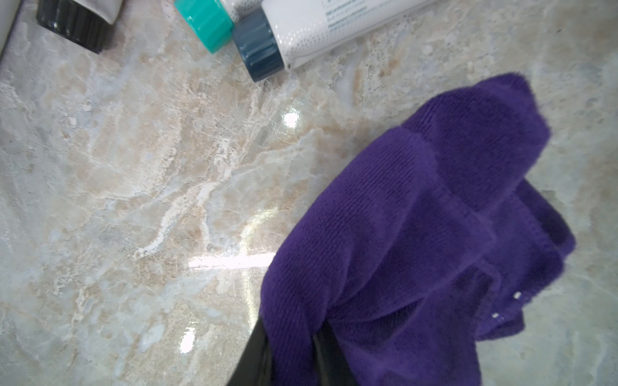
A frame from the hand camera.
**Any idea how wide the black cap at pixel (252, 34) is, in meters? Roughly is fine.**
0.02m wide.

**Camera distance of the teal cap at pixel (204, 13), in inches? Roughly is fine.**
It's about 4in away.

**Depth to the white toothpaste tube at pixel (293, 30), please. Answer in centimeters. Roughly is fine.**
Around 11cm.

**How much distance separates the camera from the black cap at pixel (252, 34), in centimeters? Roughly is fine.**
The black cap at pixel (252, 34) sits about 11cm away.

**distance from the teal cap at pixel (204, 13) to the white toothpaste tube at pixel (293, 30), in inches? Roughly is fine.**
Straight line: 2in.

